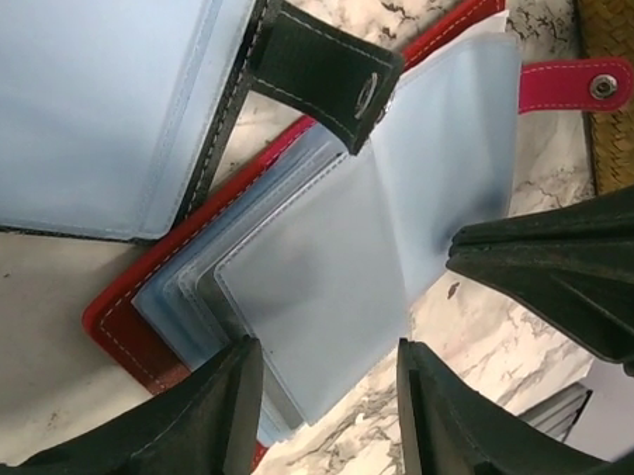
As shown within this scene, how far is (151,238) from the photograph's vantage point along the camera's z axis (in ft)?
0.412

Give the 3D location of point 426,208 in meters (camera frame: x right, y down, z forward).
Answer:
(0.039, -0.010, 0.193)

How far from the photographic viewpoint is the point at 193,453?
9.0 cm

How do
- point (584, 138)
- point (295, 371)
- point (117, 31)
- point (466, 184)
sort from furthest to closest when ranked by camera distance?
point (584, 138)
point (466, 184)
point (295, 371)
point (117, 31)

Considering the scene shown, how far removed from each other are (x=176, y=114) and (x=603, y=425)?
71.4 centimetres

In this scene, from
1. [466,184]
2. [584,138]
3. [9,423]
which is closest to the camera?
[9,423]

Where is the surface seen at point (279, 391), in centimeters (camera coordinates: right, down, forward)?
(-1.2, 4.8, 17.1)

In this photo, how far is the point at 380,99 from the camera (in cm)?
11.1

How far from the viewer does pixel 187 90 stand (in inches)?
4.56

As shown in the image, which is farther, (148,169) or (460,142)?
(460,142)

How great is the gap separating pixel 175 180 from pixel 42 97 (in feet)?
0.103

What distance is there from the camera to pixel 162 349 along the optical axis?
0.454ft

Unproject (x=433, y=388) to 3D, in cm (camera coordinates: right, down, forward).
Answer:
(2.2, 2.8, 10.1)

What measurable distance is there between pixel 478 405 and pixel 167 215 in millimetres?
77

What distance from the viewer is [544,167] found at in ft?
0.917

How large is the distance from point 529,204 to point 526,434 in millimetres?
228

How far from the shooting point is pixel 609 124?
0.272m

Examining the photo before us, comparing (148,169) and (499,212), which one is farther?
(499,212)

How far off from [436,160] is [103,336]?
0.378 feet

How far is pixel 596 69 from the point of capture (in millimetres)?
203

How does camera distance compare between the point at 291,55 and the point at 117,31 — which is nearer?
the point at 117,31

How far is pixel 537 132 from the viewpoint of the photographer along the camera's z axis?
25.6 cm

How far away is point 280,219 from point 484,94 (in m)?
0.085
